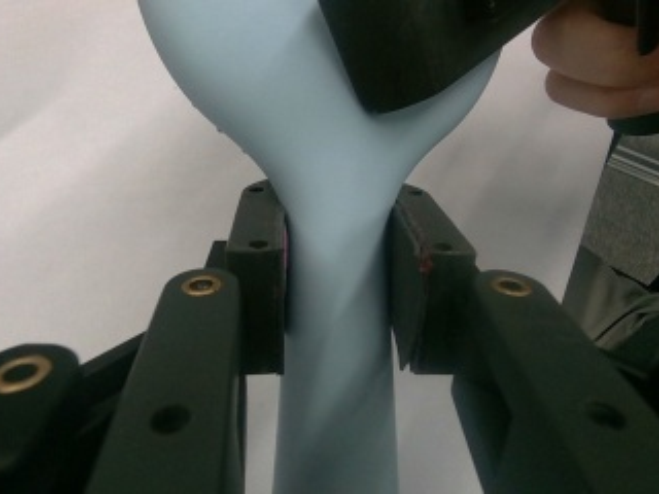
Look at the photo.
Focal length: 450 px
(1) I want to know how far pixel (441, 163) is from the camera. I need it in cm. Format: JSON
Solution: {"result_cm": 22.2}
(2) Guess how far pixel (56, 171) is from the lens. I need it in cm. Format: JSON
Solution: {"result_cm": 19.7}
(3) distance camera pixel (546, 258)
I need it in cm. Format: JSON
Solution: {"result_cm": 19.9}
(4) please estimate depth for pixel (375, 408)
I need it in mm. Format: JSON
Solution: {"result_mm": 90}
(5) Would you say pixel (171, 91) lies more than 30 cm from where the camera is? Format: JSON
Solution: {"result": false}
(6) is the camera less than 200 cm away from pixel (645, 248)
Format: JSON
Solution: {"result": true}
